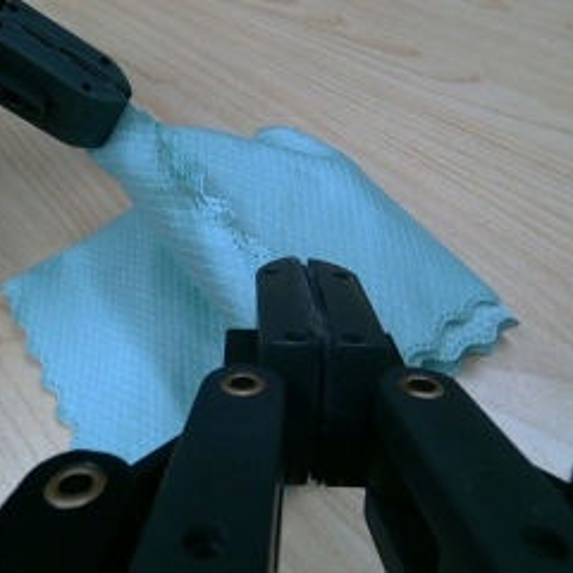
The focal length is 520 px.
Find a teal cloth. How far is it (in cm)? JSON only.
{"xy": [127, 304], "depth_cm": 18.7}
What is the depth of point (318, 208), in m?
0.16
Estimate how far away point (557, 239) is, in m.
0.18
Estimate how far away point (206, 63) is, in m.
0.27
